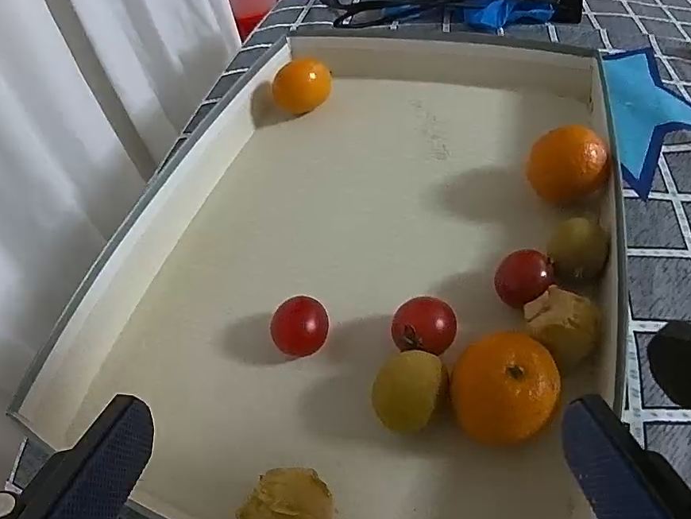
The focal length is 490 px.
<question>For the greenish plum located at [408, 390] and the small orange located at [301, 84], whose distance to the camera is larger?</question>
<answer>The small orange.</answer>
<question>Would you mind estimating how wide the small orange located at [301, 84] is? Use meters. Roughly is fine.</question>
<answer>0.04 meters.</answer>
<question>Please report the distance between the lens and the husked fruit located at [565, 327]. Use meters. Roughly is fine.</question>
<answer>0.15 meters.</answer>
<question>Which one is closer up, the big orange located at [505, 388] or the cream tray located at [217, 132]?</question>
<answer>The big orange.</answer>
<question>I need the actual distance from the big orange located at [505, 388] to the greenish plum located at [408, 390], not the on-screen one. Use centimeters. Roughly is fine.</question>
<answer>3 centimeters.</answer>
